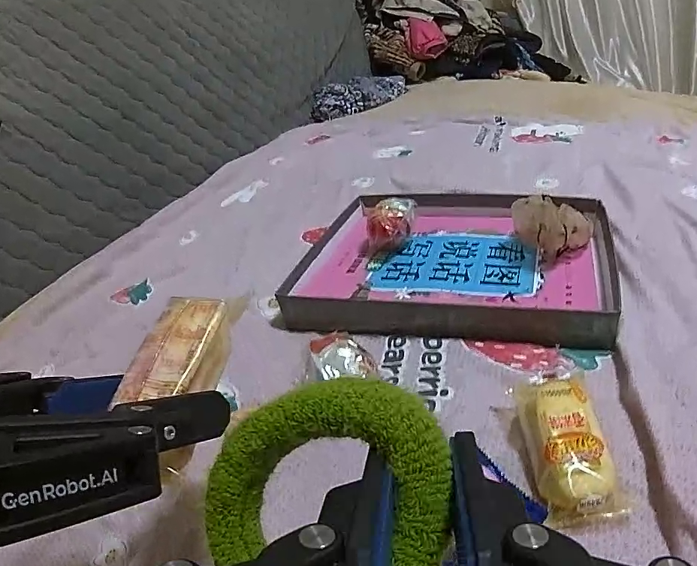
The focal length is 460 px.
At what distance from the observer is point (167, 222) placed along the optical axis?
71.1cm

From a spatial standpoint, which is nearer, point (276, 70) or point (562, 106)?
point (562, 106)

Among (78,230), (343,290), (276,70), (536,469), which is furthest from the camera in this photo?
(276,70)

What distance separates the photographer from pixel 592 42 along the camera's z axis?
2.00 meters

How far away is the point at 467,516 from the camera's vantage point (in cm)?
7.7

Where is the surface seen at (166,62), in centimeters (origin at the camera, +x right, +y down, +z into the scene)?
(-42.6, -49.8, 90.3)

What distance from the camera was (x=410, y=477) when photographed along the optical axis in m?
0.10

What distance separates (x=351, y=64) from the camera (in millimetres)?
1622

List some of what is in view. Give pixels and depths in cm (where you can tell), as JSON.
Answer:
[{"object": "yellow wrapped cake", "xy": [569, 453], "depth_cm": 21.3}, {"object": "fuzzy green ring scrunchie", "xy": [329, 480]}, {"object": "small blue-and-white wrapped sweet", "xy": [344, 359], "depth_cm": 30.2}, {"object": "grey quilted headboard", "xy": [92, 89], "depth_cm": 74.3}]

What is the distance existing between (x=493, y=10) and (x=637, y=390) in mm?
2659

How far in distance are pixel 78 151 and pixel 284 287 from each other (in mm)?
580

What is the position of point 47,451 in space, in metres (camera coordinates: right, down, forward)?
(-0.073, 0.036, 0.087)

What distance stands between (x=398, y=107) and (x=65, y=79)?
94.0 cm

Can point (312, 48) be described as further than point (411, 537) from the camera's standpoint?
Yes

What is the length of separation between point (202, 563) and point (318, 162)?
723mm

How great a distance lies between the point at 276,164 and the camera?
2.856 feet

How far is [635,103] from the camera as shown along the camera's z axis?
1074mm

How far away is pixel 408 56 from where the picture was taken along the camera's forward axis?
172.4 cm
